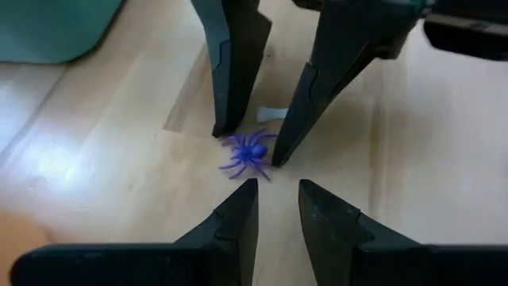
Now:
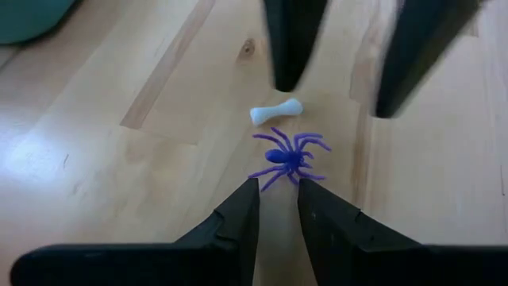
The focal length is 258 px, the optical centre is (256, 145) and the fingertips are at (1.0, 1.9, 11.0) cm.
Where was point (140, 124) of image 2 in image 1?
[180, 127]
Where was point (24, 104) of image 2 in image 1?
[79, 116]
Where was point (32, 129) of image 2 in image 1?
[88, 137]
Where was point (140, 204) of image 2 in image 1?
[187, 196]
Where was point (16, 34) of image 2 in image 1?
[65, 53]
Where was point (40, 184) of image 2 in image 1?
[102, 183]
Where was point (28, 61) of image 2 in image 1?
[77, 78]
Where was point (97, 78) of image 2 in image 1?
[138, 89]
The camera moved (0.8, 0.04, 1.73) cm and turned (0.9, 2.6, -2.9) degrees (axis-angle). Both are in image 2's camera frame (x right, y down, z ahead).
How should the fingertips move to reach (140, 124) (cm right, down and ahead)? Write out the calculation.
In image 1: (180, 127)
Lens distortion: small
Without the rotation = (180, 127) rotated by (-0.9, -2.6, 2.9) degrees = (168, 127)
Parallax in x = 168 − 140 = 28 px
Pixels from centre = 168 − 256 = -88 px
Depth = (focal length × move right − pixels from centre × move ahead) ÷ parallax = (258 × 0.8 − (-88) × 1.73) ÷ 28 = (206.4 − (-152.24)) ÷ 28 = 358.64 ÷ 28 = 12.8 cm
Right of the camera = (x − centre x) × depth ÷ focal length = (140 − 256) × 12.8 ÷ 258 = -5.8 cm
Down from the camera = (y − centre y) × depth ÷ focal length = (124 − 145) × 12.8 ÷ 258 = -1.0 cm
From the fingertips = (right, down, depth) − fingertips = (-5.8, -1.0, 12.8) − (1.0, 1.9, 11.0) = (-6.8, -2.9, 1.8) cm
Is that point where the fingertips would close? no
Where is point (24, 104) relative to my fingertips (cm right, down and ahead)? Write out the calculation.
In image 1: (79, 116)
Lens distortion: small
Without the rotation = (79, 116) rotated by (-0.9, -2.6, 2.9) degrees = (63, 110)
Parallax in x = 63 − 24 = 39 px
Pixels from centre = 63 − 256 = -193 px
Depth = (focal length × move right − pixels from centre × move ahead) ÷ parallax = (258 × 0.8 − (-193) × 1.73) ÷ 39 = (206.4 − (-333.89)) ÷ 39 = 540.29 ÷ 39 = 13.9 cm
Right of the camera ≈ -12.7 cm
Down from the camera ≈ -2.2 cm
From the fingertips = (right, down, depth) − fingertips = (-12.7, -2.2, 13.9) − (1.0, 1.9, 11.0) = (-13.7, -4.1, 2.9) cm
Is that point where the fingertips would close? no
